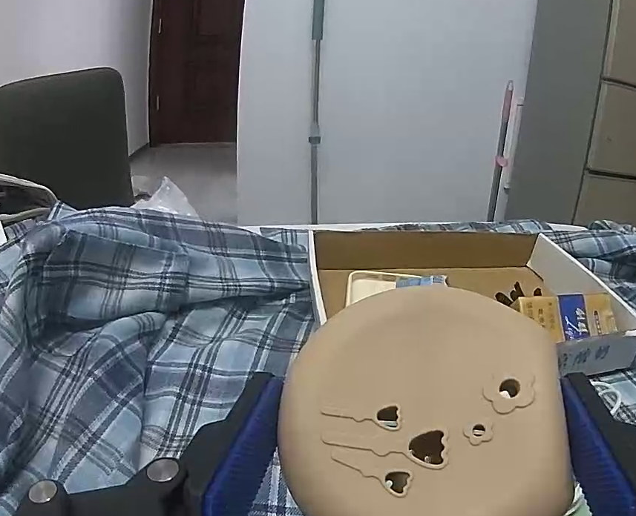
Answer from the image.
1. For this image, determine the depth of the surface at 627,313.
11.7 inches from the camera.
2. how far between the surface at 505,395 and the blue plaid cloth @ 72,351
~11.4 inches
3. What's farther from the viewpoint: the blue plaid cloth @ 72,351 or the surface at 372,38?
That's the surface at 372,38.
